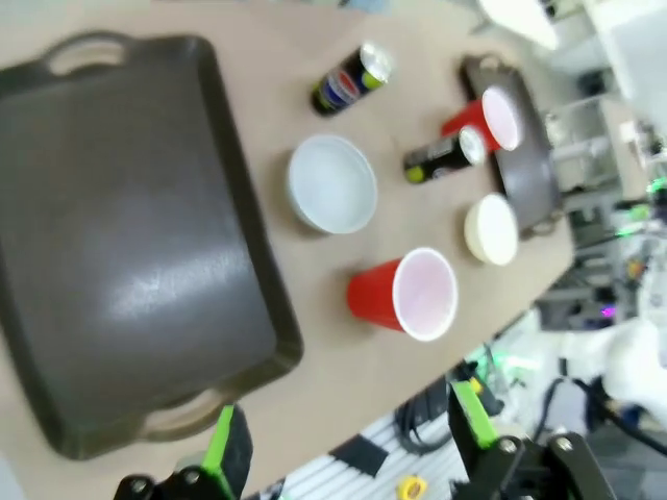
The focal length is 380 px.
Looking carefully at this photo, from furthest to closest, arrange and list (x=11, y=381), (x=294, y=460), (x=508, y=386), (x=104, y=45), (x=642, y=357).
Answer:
(x=508, y=386) → (x=642, y=357) → (x=294, y=460) → (x=104, y=45) → (x=11, y=381)

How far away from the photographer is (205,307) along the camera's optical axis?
371 mm

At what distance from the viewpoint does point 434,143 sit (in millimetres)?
473

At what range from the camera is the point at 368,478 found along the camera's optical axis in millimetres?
631

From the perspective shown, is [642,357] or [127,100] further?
[642,357]

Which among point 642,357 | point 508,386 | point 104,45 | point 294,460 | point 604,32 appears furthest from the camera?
point 604,32

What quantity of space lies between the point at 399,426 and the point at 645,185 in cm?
183.7

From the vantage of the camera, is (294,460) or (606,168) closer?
(294,460)

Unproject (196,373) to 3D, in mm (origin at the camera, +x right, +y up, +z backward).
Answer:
(-132, -118, -358)

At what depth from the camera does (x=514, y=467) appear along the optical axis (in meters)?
0.079

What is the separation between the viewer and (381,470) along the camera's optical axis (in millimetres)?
658

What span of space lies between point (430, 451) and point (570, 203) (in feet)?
5.886

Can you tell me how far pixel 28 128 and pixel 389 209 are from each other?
1.495 feet

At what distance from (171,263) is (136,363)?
105 mm

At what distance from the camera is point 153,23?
0.353m

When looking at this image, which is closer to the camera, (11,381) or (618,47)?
(11,381)

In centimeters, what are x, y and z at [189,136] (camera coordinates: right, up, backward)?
(-14.6, 12.9, -37.1)

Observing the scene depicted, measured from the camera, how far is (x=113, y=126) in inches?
12.84

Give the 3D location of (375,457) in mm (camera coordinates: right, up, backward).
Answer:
(92, -370, -630)

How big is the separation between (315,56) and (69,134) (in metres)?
0.326

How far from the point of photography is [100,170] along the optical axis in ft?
1.044

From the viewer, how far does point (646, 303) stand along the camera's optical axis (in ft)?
6.509

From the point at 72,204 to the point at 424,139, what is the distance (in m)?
0.493
